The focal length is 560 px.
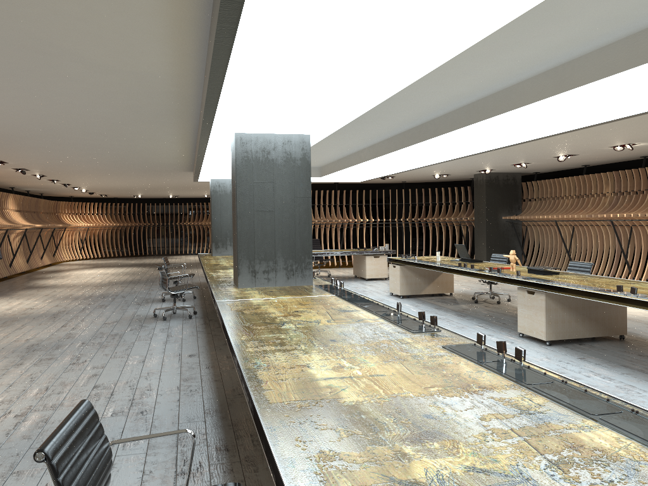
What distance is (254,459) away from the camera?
3.55 meters

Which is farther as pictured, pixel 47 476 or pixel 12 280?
pixel 12 280

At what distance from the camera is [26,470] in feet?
11.3

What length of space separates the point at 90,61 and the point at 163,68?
1.82ft

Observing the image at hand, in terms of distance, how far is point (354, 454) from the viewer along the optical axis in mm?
1812

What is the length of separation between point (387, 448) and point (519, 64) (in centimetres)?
376

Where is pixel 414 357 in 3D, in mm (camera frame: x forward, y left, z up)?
(3069, -493, -681)

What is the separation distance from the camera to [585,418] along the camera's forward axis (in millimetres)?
2097

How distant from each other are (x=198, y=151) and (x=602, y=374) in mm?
5805

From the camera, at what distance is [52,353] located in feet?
21.7

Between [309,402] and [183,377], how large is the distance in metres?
3.46

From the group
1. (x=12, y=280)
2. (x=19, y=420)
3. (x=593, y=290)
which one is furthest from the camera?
(x=12, y=280)

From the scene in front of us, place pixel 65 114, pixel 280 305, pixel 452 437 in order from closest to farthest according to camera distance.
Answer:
pixel 452 437, pixel 280 305, pixel 65 114

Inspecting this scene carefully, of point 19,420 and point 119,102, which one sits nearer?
point 19,420

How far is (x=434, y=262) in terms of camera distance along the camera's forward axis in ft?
32.5

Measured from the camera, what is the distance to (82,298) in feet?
38.0

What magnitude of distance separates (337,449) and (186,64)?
3.55m

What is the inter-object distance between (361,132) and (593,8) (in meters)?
4.77

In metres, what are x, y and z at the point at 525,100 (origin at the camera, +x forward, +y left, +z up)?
(5.16, -1.85, 1.22)

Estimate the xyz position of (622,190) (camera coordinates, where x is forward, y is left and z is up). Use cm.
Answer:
(1224, -651, 93)

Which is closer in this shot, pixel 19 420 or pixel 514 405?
pixel 514 405

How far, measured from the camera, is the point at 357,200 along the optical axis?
1830 centimetres

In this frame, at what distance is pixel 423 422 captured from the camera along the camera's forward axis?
82.1 inches
